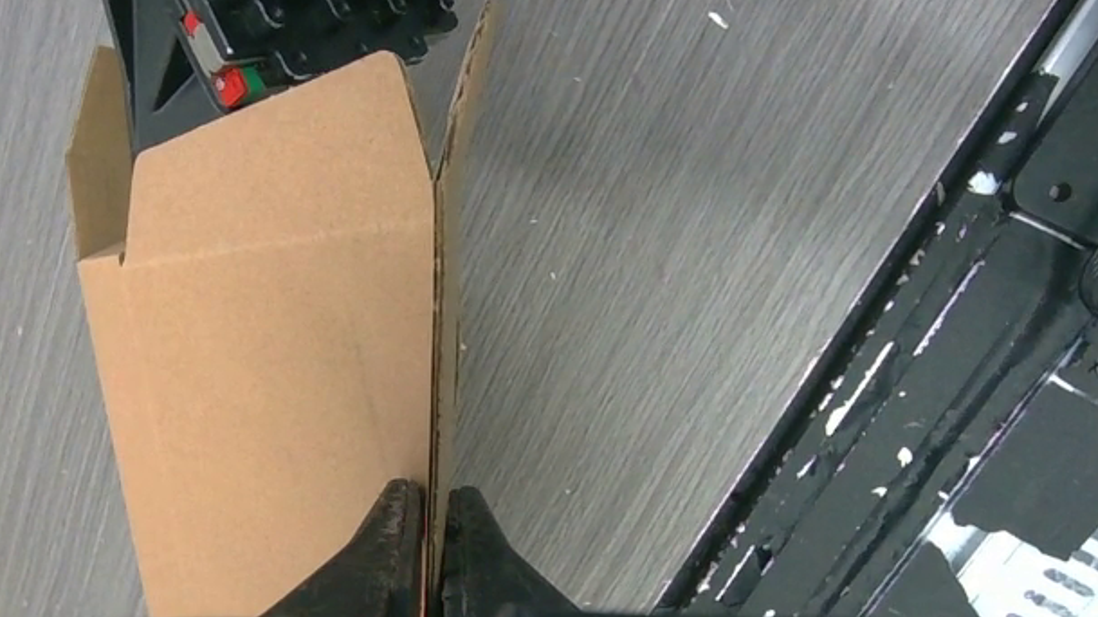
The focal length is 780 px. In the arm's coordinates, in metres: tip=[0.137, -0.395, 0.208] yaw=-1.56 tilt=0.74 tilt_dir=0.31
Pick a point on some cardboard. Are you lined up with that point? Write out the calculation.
Cardboard: pixel (269, 284)
Going straight down, the gripper lands at: (554, 372)
Gap right in the image ≈ -0.035 m
Gap up in the image ≈ 0.040 m
Image right, in the arm's axes = (cos(yaw), sin(yaw)) = (cos(-1.56), sin(-1.56)) = (0.011, -1.000)
Image up, in the arm's axes = (-sin(yaw), cos(yaw)) = (1.000, 0.011)
Move = gap right × image right + gap up × image up = -0.035 × (0.011, -1.000) + 0.040 × (1.000, 0.011) = (0.040, 0.035) m
Goal = tip + move = (0.137, -0.395) + (0.040, 0.035) = (0.177, -0.360) m
Length of the move = √(0.040² + 0.035²) = 0.053 m
Lined up (within 0.02 m)? 0.053 ≥ 0.02, so no
